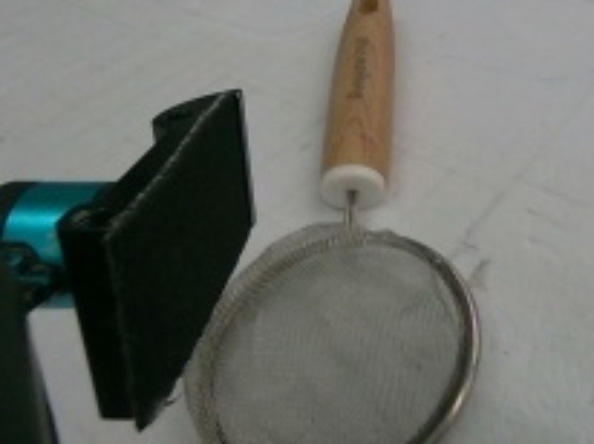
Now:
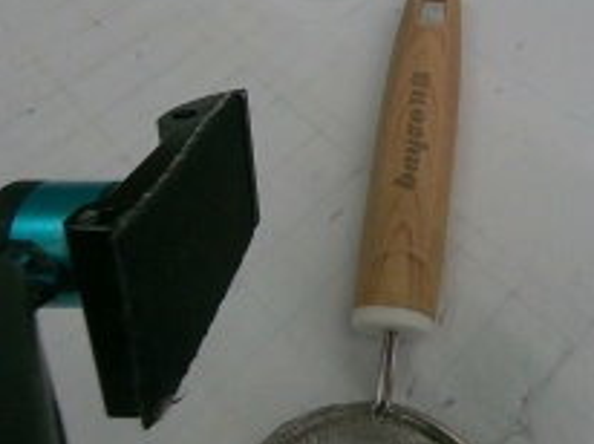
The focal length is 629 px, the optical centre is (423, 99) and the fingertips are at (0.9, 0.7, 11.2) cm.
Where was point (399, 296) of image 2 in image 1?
[355, 157]
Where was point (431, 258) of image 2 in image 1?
[378, 137]
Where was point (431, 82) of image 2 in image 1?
[370, 42]
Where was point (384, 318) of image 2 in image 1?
[345, 172]
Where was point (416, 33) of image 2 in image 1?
[357, 19]
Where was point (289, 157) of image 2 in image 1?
[265, 119]
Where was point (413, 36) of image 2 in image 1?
[355, 21]
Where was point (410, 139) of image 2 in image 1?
[357, 72]
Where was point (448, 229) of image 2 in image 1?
[394, 139]
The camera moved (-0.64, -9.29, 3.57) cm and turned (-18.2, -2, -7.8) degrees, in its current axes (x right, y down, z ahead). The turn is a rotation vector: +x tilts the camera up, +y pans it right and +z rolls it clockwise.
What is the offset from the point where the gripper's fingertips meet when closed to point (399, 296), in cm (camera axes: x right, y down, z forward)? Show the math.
Match in image 1: (355, 157)
Lens distortion: small
Without the rotation = (355, 157) rotated by (18.2, 2, 7.8) degrees = (382, -53)
Parallax in y = -53 − 296 = -349 px
Pixels from centre = -53 − 99 = -152 px
Depth = (focal length × move down − pixels from centre × move ahead) ÷ parallax = (629 × (-9.29) − (-152) × 3.57) ÷ (-349) = (-5843.41 − (-542.64)) ÷ (-349) = -5300.77 ÷ (-349) = 15.2 cm
Right of the camera = (x − centre x) × depth ÷ focal length = (399 − 423) × 15.2 ÷ 629 = -0.6 cm
Down from the camera = (y − centre y) × depth ÷ focal length = (296 − 99) × 15.2 ÷ 629 = 4.8 cm
Offset = (right, down, depth) − fingertips = (-0.6, 4.8, 15.2) − (0.9, 0.7, 11.2) = (-1.5, 4.1, 4.0) cm
Between the fingers? no
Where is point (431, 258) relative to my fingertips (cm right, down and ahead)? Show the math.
Match in image 1: (378, 137)
Lens distortion: small
Without the rotation = (378, 137) rotated by (18.2, 2, 7.8) degrees = (408, -71)
Parallax in y = -71 − 258 = -329 px
Pixels from centre = -71 − 99 = -170 px
Depth = (focal length × move down − pixels from centre × move ahead) ÷ parallax = (629 × (-9.29) − (-170) × 3.57) ÷ (-329) = (-5843.41 − (-606.9)) ÷ (-329) = -5236.51 ÷ (-329) = 15.9 cm
Right of the camera = (x − centre x) × depth ÷ focal length = (431 − 423) × 15.9 ÷ 629 = 0.2 cm
Down from the camera = (y − centre y) × depth ÷ focal length = (258 − 99) × 15.9 ÷ 629 = 4.0 cm
Offset = (right, down, depth) − fingertips = (0.2, 4.0, 15.9) − (0.9, 0.7, 11.2) = (-0.7, 3.3, 4.7) cm
Between the fingers? no
